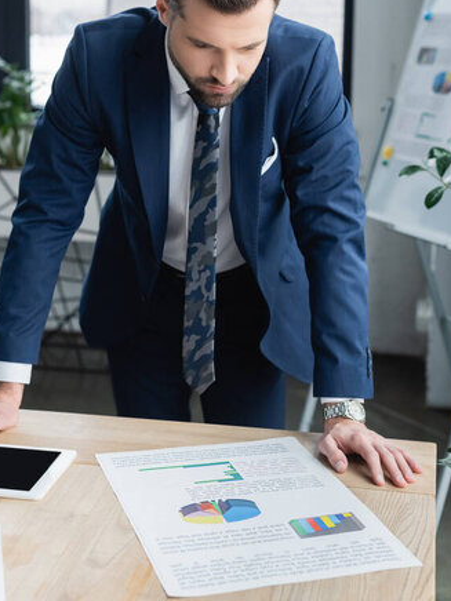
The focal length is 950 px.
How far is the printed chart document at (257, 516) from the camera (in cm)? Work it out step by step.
Opposite edges: (97, 455), (419, 565)
Actual size: about 38.6 cm
Size in pixels = sqrt((419 - 97)^2 + (565 - 455)^2) = 340 px
Depth = focal length * actual size / size in pixels = 950 * 38.6 / 340 = 107.9 cm
